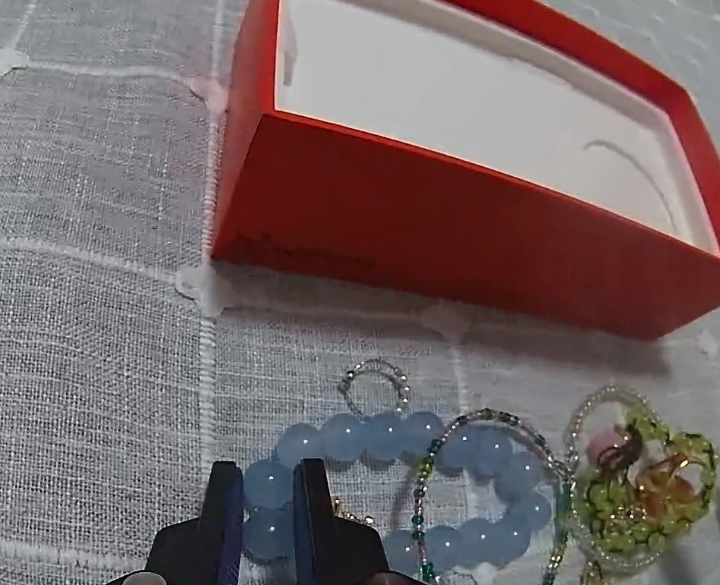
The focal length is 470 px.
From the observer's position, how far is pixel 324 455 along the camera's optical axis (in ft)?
0.430

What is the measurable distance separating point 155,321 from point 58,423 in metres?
0.035

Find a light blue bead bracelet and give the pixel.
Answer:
(427, 498)

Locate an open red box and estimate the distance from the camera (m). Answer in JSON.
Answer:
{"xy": [465, 224], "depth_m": 0.135}

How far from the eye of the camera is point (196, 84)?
0.549ft

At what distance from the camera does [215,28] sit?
184 mm

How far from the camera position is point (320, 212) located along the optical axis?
12.9cm

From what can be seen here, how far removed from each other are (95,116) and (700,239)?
21.5 cm

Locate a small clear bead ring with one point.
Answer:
(374, 380)

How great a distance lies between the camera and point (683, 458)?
0.156 m

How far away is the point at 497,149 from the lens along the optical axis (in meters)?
0.154

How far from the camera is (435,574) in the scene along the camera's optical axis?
12.7cm

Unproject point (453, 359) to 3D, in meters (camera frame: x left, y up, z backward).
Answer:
(-0.027, -0.019, -0.161)

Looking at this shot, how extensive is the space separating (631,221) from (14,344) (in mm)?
156

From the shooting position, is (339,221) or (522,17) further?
(522,17)

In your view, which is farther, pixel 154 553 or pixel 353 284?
pixel 353 284

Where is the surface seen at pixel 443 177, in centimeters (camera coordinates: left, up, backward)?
(-1.8, 2.5, -11.8)

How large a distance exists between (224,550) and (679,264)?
149mm

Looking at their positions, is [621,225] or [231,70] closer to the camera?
[621,225]

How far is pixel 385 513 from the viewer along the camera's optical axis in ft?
0.429
